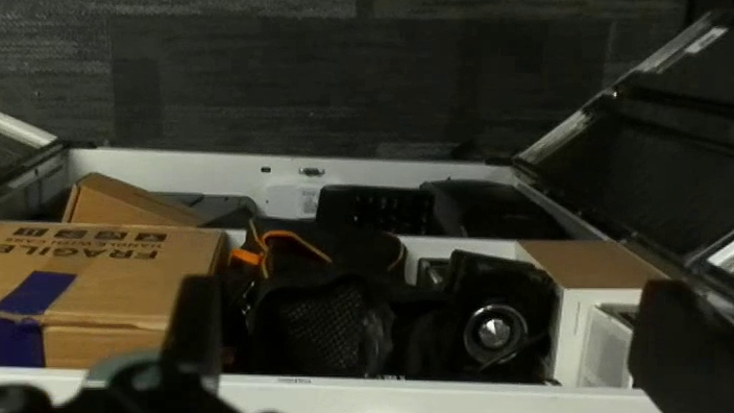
Prompt: Could you estimate how far the point at x=426, y=139 is from the camera?
1. 1.54 m 2. 1.04 m
Response: 1

Prompt: From the camera, how far is the point at x=390, y=9?
1. 1.48 m 2. 2.34 m
Response: 1

Prompt: How much greater is the camera distance to the point at x=45, y=5 than to the point at x=317, y=242?
1. 1.04 m 2. 0.52 m
Response: 2

Prompt: please estimate depth for the point at x=213, y=342
1. 0.79 m 2. 0.13 m 3. 0.43 m 4. 0.24 m
Response: 2

